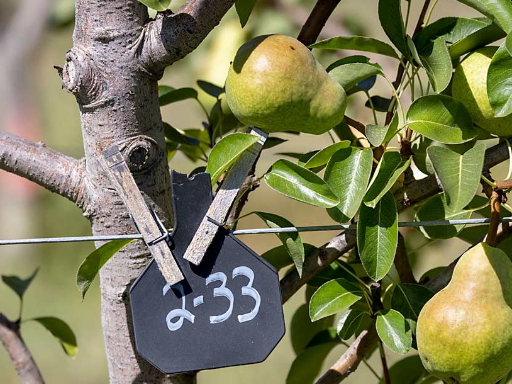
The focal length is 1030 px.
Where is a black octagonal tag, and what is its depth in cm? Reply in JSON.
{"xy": [207, 298], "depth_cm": 58.6}
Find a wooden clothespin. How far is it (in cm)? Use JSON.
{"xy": [142, 215], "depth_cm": 58.5}
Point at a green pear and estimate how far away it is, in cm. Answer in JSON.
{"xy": [473, 322], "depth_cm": 56.1}
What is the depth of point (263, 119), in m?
0.57
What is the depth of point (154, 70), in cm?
61.7
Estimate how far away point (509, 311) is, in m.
0.58
